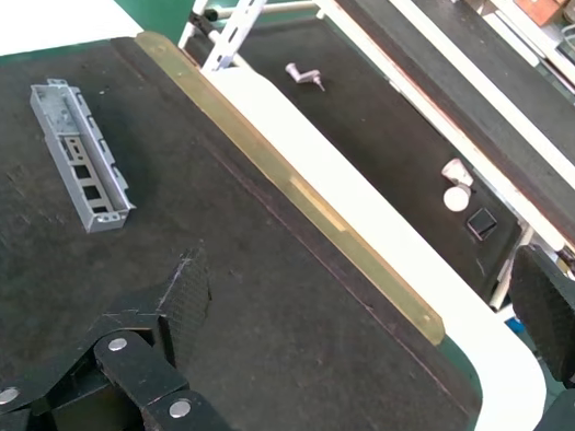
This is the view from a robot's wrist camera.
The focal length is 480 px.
Of the brass-coloured strip located at 287,183 and pixel 146,322, the one in front from the camera's view is pixel 146,322.
The depth at pixel 561,146 is 0.999 m.
Relative to the camera, pixel 59,132 sits at a depth of 0.381 m.
The distance separating pixel 146,322 and the brass-coloured strip located at 287,183 is roughly 0.372 m.
From where the picture was taken, pixel 335,58 is about 1.605 m away.
